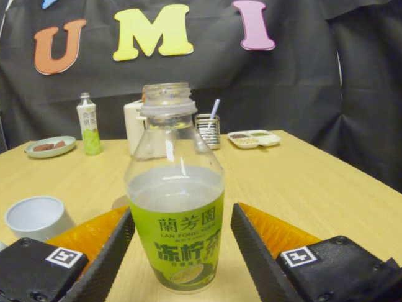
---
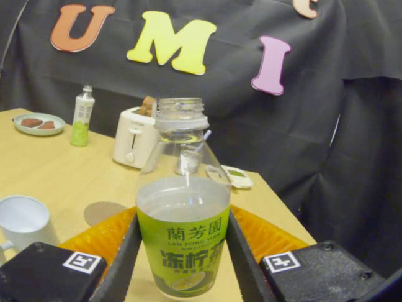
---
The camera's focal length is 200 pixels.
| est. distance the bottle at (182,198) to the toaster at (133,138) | 41.0 cm |
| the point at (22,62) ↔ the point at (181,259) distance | 108.0 cm |
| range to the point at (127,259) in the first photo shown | 17.4 cm |
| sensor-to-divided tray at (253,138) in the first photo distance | 57.6 cm |
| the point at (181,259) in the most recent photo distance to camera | 10.8 cm |
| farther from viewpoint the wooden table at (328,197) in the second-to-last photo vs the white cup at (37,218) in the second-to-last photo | The wooden table |
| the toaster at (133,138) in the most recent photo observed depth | 47.7 cm |
